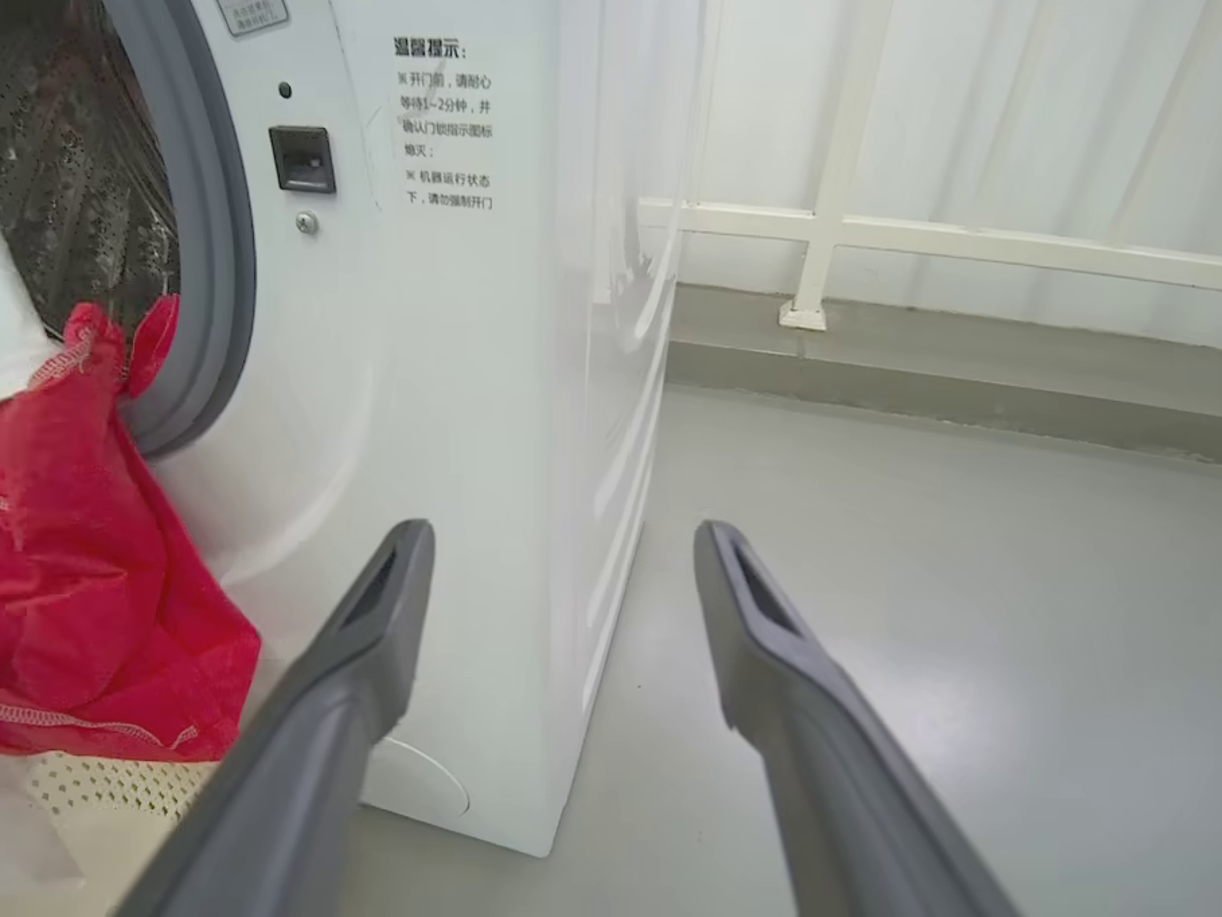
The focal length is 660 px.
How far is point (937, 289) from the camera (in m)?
1.17
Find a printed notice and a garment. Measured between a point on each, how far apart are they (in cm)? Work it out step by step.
Printed notice: at (444, 88), depth ≈ 19.3 cm
Garment: at (62, 639), depth ≈ 32.6 cm
Difference in the image plane ≈ 28.8 cm
Depth difference = 32.6 - 19.3 = 13.3 cm
Distance = √(difference in the image plane² + depth difference²) = √(28.8² + 13.3²) = 31.7 cm
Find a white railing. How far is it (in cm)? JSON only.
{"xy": [832, 229], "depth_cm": 105.1}
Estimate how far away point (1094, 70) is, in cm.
89.9
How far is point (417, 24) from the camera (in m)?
0.18
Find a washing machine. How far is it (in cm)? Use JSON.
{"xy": [456, 381], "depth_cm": 25.0}
